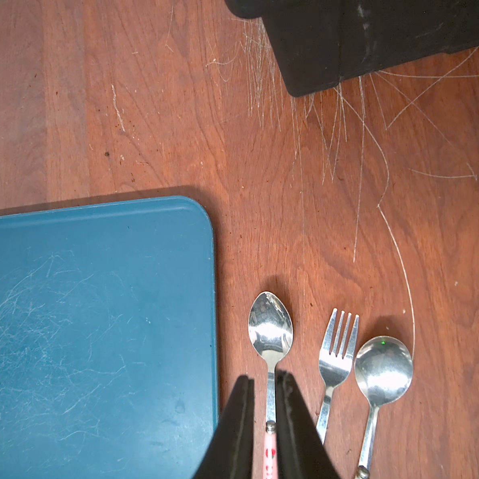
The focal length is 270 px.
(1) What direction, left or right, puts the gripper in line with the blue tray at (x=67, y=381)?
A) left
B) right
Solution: A
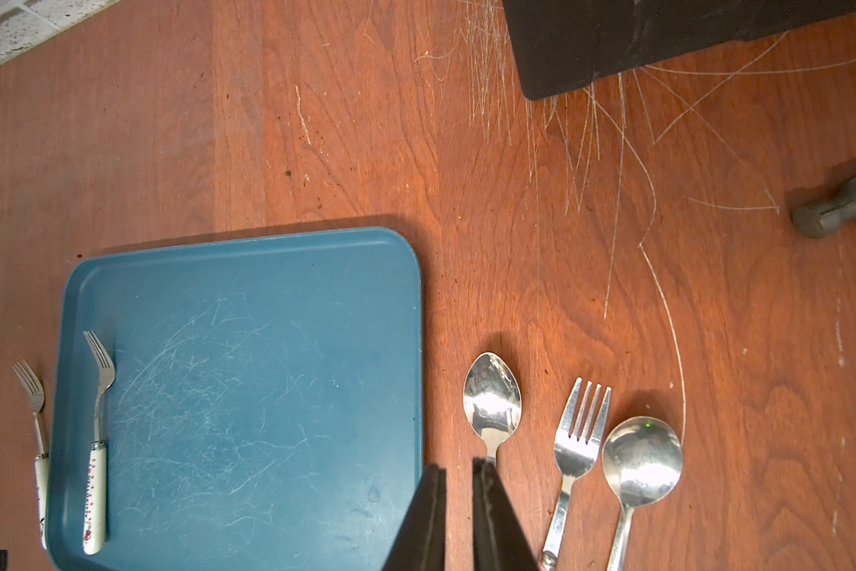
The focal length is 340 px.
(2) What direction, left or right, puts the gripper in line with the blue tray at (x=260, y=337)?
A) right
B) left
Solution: B
